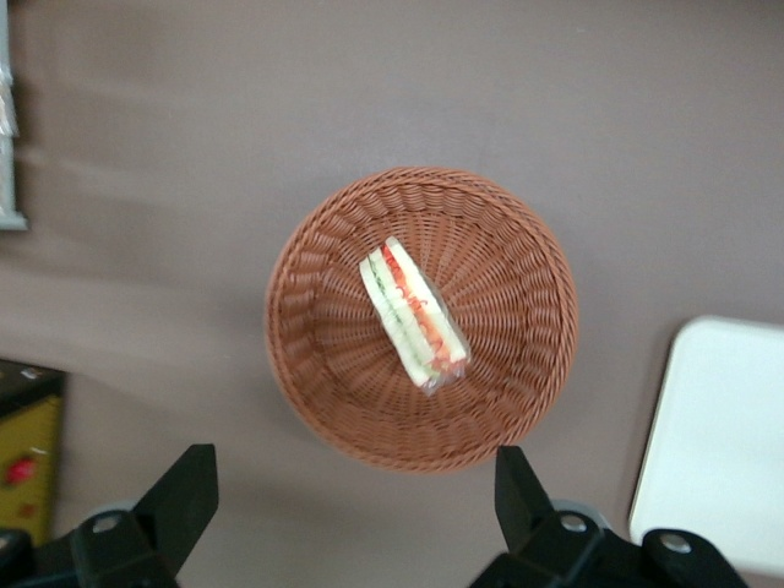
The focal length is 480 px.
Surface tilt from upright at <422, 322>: 46°
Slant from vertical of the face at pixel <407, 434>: 33°
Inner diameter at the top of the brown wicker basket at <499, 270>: 274 millimeters
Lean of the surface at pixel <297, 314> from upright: 32°
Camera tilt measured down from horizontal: 83°
